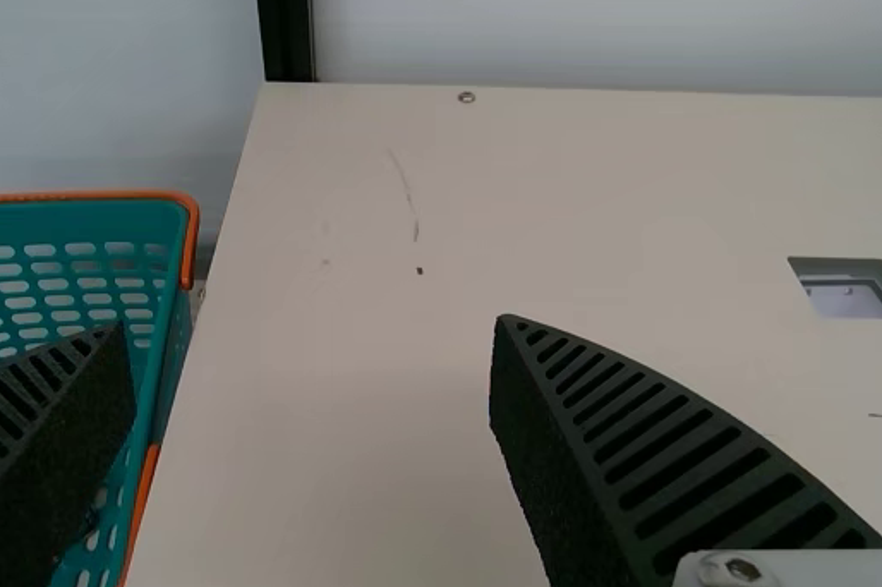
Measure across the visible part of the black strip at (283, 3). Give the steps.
Physical size ≈ 4.0 cm
Endpoints: (258, 5), (309, 2)
Apparent size = sqrt((309 - 258)^2 + (5 - 2)^2) = 51 px
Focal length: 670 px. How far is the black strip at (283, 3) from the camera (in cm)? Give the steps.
Depth = focal length * physical size / apparent size = 670 * 4.0 / 51 = 52.5 cm
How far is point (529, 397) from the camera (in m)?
0.112
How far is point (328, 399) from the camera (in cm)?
35.1
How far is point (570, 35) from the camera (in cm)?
56.9
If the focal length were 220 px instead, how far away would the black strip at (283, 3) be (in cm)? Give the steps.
Depth = focal length * physical size / apparent size = 220 * 4.0 / 51 = 17.3 cm
